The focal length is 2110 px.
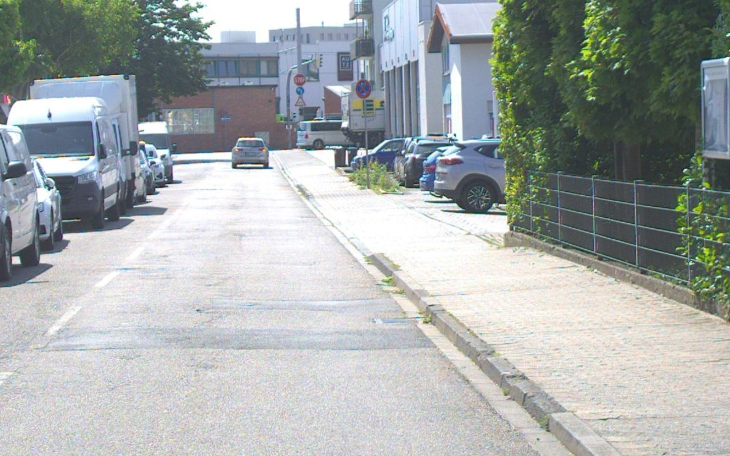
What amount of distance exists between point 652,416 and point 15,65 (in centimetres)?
4141

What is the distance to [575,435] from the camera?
11.4 metres

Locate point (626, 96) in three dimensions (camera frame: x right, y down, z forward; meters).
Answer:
(2.76, -1.38, 22.40)

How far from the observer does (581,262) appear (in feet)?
80.3

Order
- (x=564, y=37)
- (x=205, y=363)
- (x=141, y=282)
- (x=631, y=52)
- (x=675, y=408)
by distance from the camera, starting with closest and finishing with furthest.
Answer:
1. (x=675, y=408)
2. (x=205, y=363)
3. (x=631, y=52)
4. (x=141, y=282)
5. (x=564, y=37)

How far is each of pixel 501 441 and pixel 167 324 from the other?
7.93m

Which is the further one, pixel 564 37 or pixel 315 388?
pixel 564 37

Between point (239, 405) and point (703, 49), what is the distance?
7.34m

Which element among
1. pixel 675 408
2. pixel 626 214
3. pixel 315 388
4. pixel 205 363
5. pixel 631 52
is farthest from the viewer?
pixel 626 214

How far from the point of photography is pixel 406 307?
67.9 feet

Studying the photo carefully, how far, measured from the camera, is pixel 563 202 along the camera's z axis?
27060 millimetres

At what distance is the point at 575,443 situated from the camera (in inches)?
450

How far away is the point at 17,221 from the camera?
987 inches

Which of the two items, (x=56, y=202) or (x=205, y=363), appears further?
(x=56, y=202)

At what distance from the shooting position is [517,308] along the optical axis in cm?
1928

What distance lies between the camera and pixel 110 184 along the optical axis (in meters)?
39.9

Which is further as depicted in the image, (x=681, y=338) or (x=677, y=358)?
(x=681, y=338)

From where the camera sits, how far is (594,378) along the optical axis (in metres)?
13.7

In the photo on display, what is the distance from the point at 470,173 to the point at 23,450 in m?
35.9

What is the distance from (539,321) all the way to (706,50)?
122 inches

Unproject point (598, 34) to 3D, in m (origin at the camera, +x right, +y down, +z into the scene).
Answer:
(2.62, -2.17, 23.75)

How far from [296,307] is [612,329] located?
486cm

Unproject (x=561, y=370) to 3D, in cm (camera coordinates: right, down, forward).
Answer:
(131, 94, 1414)
